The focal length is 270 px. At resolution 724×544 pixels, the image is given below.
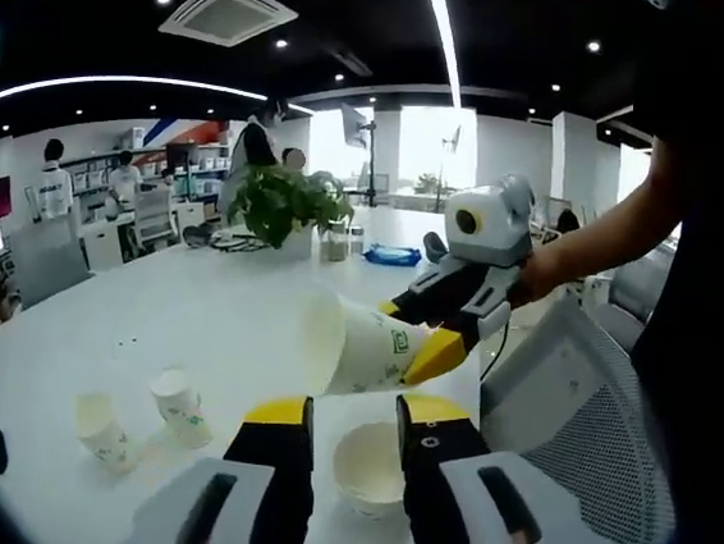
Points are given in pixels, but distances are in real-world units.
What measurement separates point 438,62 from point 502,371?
4.839 meters

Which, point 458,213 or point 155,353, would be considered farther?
point 155,353

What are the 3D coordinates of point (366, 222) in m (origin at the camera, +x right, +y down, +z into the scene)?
(0.025, -0.277, 1.485)

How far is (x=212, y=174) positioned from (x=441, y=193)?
15.690ft

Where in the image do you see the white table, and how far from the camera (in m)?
[193,321], 0.475 m

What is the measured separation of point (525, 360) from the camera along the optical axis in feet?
1.004

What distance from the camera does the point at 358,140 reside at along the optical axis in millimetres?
2144

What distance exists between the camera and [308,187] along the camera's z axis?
2.520ft

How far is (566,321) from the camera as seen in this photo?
26.4 cm

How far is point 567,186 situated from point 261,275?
4907 millimetres

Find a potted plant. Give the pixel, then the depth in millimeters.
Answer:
(275, 199), 716 millimeters

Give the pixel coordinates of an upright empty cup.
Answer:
(372,470)

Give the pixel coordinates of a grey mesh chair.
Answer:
(577,398)

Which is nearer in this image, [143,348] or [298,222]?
[143,348]

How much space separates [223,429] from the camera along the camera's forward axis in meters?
0.259

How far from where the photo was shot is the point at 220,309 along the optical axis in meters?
0.536

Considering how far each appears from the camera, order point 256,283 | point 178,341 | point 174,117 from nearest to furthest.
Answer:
point 178,341 → point 256,283 → point 174,117

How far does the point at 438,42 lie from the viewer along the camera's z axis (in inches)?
105.74

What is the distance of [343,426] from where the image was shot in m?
0.290

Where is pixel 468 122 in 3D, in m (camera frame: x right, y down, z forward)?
(2.249, -3.095, 4.688)

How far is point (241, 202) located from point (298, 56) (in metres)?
4.081
